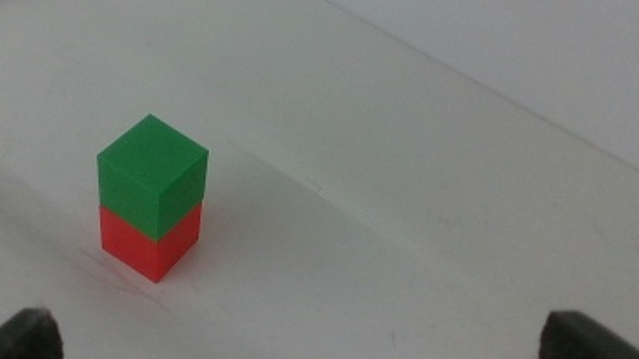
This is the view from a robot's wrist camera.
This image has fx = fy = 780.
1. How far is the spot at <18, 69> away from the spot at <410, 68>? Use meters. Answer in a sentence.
A string stretched from the spot at <18, 69> to the spot at <410, 68> would measure 0.348 m.
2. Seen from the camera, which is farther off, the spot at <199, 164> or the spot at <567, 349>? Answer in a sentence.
Of the spot at <199, 164> and the spot at <567, 349>, the one farther from the camera is the spot at <199, 164>.
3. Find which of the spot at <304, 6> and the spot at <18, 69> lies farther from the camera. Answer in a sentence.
When the spot at <304, 6> and the spot at <18, 69> are compared by camera distance, the farther is the spot at <304, 6>.
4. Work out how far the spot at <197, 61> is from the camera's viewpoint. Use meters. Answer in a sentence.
As far as I can tell, the spot at <197, 61> is 0.680 m from the camera.
